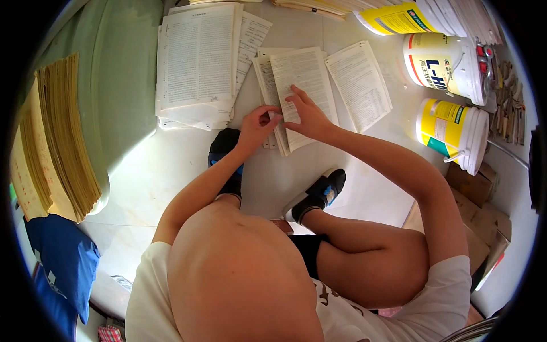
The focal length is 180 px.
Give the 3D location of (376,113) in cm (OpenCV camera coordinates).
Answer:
(38.6, -22.1, 57.6)

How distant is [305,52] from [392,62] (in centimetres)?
51.9

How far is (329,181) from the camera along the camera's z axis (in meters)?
0.590

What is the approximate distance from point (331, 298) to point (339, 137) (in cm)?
30.5

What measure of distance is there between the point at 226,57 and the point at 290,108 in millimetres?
239

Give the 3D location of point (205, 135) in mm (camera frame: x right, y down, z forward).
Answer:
(-202, -98, 462)

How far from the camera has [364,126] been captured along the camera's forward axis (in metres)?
0.588

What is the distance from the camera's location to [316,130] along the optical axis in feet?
1.270

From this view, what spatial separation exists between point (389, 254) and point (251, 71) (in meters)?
0.523

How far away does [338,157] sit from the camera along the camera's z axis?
23.82 inches

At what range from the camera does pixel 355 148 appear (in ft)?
1.077

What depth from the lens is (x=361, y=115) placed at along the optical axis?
1.852 feet

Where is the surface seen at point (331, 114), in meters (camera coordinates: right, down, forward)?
(0.174, -0.181, 0.525)

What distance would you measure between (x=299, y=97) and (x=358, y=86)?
268mm

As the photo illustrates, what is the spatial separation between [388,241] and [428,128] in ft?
2.331

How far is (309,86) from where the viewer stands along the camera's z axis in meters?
0.477

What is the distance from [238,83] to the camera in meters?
0.422

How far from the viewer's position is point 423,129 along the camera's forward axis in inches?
24.21
